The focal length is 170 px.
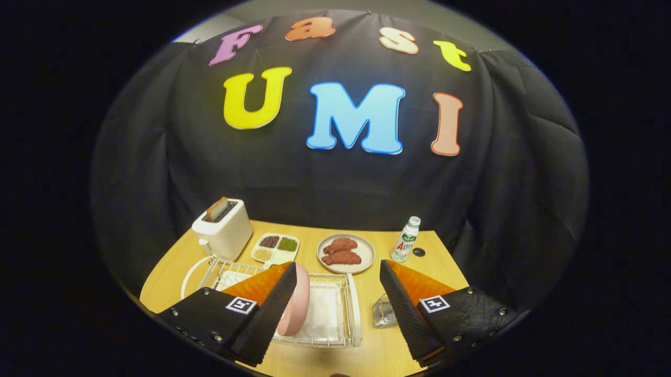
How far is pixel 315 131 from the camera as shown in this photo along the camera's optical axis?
561 millimetres

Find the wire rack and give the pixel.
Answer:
(335,313)

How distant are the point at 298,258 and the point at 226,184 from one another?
48.5cm

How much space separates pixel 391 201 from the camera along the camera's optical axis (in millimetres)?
664

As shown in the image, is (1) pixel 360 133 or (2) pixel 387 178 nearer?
(1) pixel 360 133

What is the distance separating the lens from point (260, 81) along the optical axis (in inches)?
18.16

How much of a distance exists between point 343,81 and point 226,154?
0.561 meters

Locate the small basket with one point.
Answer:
(385, 312)

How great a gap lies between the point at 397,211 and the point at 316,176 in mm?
363

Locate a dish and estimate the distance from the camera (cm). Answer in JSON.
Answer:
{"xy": [346, 253], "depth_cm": 54.6}

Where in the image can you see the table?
[403, 345]

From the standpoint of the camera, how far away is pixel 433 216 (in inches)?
27.95

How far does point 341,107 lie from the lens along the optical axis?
0.519 metres

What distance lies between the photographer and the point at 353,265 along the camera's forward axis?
0.511 metres

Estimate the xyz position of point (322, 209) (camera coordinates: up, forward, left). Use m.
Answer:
(-0.063, 0.690, 0.072)

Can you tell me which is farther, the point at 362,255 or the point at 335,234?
the point at 335,234

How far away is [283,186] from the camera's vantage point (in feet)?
2.135

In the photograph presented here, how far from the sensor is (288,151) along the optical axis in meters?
0.593

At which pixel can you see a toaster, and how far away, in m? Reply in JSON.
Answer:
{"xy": [222, 229], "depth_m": 0.407}

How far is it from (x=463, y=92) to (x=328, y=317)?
1032mm

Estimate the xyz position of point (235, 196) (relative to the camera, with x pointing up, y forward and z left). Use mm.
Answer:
(-3, 668, 469)
